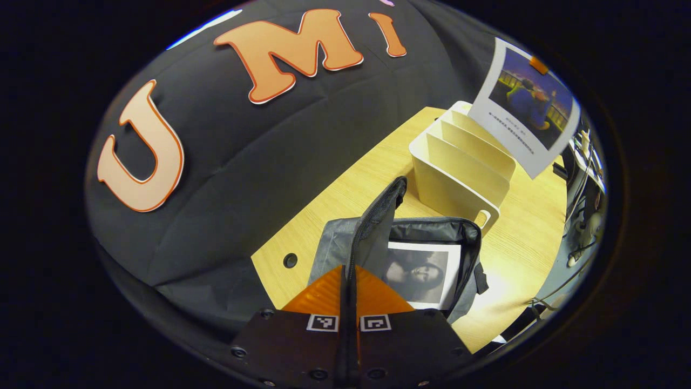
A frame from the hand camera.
<question>How far does point <224, 156> lie from the point of view of this shot? (in inches)</question>
<answer>12.8</answer>
<question>What's the camera's distance to the white bookshelf near <459, 167>? (in inches)</question>
<answer>14.4</answer>
<question>distance camera point <356, 133>
(in inches)</question>
<answer>22.8</answer>
<question>Check whether the distance from the camera to the book near <420, 273> is below 8.4in. Write 1 for yes and 0 for no.</question>
<answer>0</answer>
<question>Let me know the depth of point <336, 79>. (in inches)</question>
<answer>15.3</answer>
<question>Please verify whether the lens is less than 1in from point <359, 310>. Write 1 for yes and 0 for no.</question>
<answer>0</answer>
<question>What is the distance between the book near <420, 273> and the white bookshelf near <459, 167>, measured point to point? (in inches)</question>
<answer>12.1</answer>
